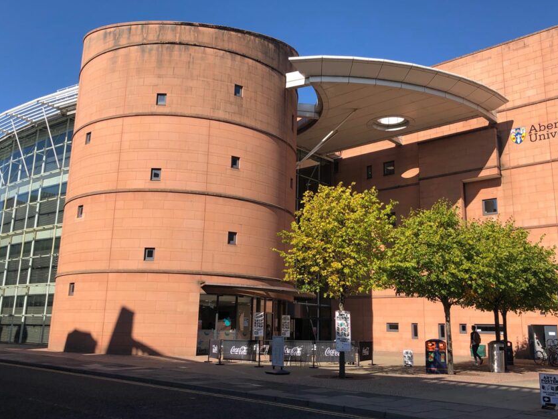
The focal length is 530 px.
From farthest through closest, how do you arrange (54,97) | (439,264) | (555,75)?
(54,97) → (555,75) → (439,264)

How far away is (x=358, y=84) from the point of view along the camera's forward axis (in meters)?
33.7

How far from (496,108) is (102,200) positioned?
27.0 metres

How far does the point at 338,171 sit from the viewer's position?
4914cm

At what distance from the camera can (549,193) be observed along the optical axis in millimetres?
34684

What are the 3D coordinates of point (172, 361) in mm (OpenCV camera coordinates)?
(-5008, 7136, 24877)

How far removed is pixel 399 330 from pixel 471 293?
51.6ft

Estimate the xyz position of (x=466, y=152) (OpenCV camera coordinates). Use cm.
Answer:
(1383, -424, 3913)

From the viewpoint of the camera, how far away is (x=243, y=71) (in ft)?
106

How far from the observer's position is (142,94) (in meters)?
30.9

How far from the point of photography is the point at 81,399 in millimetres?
12198

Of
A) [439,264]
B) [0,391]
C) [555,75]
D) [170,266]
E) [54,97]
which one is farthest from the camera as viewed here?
[54,97]

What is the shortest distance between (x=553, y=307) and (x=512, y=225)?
15.0ft

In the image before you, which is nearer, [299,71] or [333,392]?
[333,392]

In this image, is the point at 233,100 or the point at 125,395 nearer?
the point at 125,395

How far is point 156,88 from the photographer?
101 feet

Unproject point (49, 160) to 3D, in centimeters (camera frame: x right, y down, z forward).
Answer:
(-1969, -423, 4532)

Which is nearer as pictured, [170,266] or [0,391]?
[0,391]

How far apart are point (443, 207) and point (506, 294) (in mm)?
5134

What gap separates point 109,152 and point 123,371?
50.6 ft

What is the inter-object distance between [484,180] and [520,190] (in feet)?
9.01

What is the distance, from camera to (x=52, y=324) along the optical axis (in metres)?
31.4

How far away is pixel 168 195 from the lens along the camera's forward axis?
96.9ft
